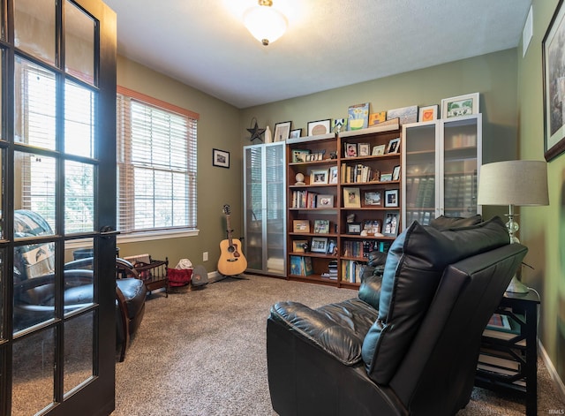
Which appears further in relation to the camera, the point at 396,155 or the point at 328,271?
the point at 328,271

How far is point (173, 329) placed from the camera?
7.66 feet

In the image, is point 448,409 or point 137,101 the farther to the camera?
point 137,101

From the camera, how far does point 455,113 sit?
122 inches

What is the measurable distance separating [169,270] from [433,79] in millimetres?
3798

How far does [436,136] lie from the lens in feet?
9.87

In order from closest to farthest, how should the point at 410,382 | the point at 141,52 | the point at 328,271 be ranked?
the point at 410,382
the point at 141,52
the point at 328,271

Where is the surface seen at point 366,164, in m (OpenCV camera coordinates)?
(1.11, -0.57, 3.71)

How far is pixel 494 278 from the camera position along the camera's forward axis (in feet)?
3.19

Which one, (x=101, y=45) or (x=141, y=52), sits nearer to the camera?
(x=101, y=45)

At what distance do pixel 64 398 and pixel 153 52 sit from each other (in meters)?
3.03

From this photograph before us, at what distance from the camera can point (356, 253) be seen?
3.60 meters

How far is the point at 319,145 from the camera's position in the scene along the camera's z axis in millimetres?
4062

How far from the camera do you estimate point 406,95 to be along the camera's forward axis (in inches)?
134

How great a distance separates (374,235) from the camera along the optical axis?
3424mm

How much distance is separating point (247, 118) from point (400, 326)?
4273 millimetres

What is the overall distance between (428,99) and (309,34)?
1644 mm

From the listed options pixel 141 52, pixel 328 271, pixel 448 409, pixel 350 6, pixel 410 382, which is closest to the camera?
pixel 410 382

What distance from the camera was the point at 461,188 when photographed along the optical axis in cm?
294

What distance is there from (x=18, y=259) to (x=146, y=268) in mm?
1934

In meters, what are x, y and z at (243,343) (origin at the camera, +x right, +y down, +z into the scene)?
(-0.30, 1.01, 2.11)

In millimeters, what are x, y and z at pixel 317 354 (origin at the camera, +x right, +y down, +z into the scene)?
(139, 586, 1123)

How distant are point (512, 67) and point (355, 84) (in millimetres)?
1646
